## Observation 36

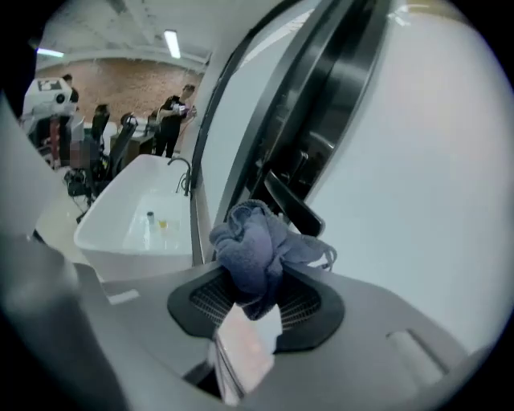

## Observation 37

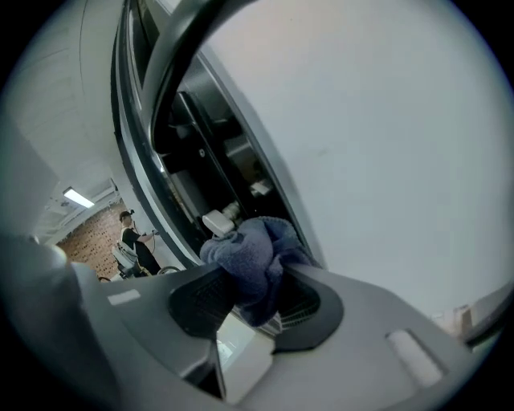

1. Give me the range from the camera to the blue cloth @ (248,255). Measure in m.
0.084
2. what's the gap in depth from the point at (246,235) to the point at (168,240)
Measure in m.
1.221
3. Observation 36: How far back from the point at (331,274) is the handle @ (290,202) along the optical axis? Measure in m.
0.068
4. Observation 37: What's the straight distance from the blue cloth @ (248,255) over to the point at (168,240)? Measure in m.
1.734
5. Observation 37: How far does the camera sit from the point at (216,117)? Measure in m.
0.083
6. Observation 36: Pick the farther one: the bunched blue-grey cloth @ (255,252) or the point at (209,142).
point at (209,142)
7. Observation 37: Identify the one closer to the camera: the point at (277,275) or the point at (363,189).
point at (363,189)
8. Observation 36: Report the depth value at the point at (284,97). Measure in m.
0.169
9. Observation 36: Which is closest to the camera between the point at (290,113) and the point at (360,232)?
point at (360,232)
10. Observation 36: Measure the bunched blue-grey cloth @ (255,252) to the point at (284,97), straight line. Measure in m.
0.238
